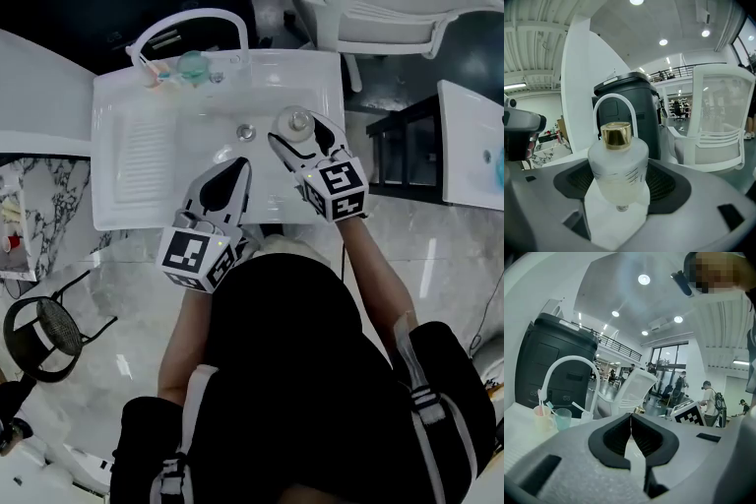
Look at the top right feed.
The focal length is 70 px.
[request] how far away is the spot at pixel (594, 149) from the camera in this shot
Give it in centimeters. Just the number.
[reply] 7.3
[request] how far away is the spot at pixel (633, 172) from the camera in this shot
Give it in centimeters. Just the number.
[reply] 6.3
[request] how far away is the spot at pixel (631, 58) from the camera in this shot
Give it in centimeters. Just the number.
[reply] 411.3
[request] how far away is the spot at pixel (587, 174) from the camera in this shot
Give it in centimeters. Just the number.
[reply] 6.7
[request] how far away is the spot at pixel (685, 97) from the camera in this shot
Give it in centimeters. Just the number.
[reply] 469.0
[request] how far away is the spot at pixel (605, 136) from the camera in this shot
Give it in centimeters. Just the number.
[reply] 6.4
